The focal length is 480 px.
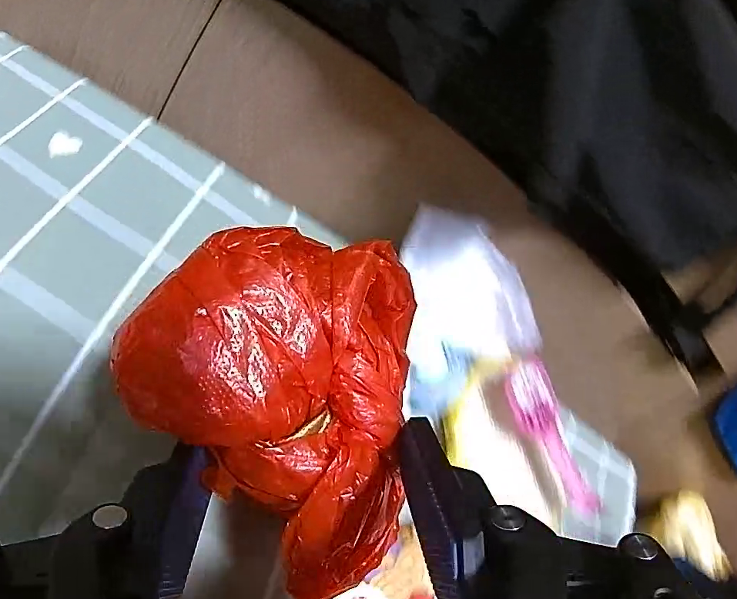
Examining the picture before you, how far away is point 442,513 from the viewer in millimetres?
83

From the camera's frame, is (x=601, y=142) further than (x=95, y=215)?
Yes

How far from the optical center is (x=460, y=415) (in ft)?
0.762

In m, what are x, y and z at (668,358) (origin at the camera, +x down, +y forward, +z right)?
(0.043, 0.306, 0.229)

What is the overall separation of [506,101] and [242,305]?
14.6 centimetres

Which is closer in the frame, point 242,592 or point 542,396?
point 242,592

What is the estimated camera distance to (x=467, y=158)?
0.767ft

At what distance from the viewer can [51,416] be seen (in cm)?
12.3

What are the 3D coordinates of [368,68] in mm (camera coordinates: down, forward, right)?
(-110, 209, 2)

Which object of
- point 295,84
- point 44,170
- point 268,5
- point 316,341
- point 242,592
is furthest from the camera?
point 295,84

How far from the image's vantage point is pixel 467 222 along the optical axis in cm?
24.9

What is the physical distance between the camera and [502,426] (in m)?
0.237

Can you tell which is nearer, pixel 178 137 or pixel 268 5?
pixel 268 5

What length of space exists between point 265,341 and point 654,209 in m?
0.221

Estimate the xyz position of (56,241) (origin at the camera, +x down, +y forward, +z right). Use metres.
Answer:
(-0.023, 0.156, -0.121)

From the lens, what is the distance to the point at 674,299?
0.896 feet

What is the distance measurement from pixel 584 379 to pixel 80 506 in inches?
12.82

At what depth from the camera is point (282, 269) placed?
4.54 inches

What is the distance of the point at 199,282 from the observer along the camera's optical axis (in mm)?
107

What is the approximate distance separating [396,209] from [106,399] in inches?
6.97

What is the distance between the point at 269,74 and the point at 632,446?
0.419 metres

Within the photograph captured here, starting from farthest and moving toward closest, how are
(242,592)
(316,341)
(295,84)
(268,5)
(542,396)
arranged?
(542,396), (295,84), (268,5), (242,592), (316,341)

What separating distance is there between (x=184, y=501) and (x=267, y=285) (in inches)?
2.09
